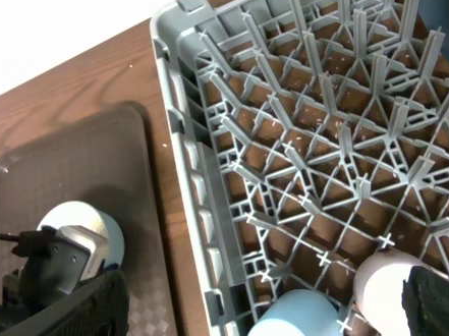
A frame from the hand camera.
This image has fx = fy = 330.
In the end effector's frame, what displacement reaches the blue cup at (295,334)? right 3 cm, then down 15 cm, then forward 11 cm
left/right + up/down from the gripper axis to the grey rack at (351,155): right 10 cm, then down 6 cm
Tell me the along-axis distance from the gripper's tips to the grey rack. 27 cm
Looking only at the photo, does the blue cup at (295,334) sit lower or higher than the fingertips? lower
